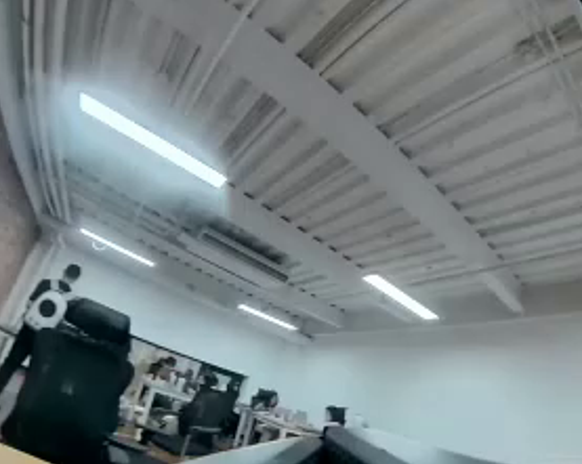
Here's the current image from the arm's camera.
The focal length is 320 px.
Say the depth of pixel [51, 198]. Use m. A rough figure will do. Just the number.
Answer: 3.9
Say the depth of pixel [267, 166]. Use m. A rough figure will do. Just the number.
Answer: 2.9
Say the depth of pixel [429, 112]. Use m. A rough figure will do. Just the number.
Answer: 2.0
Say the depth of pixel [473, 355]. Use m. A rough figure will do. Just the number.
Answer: 3.4
